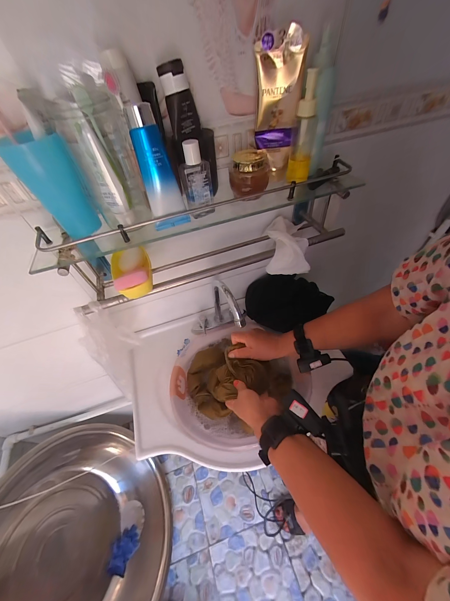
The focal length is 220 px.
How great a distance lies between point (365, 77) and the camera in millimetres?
397

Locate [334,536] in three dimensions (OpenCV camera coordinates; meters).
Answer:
(0.113, 0.243, 0.226)

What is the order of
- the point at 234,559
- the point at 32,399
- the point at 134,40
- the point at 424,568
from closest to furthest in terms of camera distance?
the point at 424,568 < the point at 134,40 < the point at 32,399 < the point at 234,559

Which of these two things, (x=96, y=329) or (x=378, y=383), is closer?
(x=378, y=383)

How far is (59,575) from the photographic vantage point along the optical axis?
787 mm

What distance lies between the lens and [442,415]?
0.226 m

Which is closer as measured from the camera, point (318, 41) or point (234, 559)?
point (318, 41)

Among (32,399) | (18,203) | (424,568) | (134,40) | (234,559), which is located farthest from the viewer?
(234,559)

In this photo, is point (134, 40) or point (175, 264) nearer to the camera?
point (134, 40)

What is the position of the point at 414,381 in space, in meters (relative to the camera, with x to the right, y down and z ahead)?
(0.218, 0.093, 0.253)

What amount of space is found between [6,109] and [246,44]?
348 millimetres

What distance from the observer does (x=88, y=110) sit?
0.261 meters

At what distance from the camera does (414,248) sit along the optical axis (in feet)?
2.840

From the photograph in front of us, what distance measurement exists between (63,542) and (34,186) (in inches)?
49.76

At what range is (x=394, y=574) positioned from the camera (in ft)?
0.623

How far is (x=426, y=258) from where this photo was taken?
11.59 inches

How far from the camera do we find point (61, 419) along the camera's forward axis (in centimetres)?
92.9

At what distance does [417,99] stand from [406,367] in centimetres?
56.0

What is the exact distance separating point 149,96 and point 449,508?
1.830 ft

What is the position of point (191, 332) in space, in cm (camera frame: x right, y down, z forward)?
(-10.7, 10.2, 70.2)

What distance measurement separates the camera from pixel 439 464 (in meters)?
0.191

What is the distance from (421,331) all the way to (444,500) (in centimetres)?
16.2

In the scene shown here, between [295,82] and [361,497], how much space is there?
0.566 m
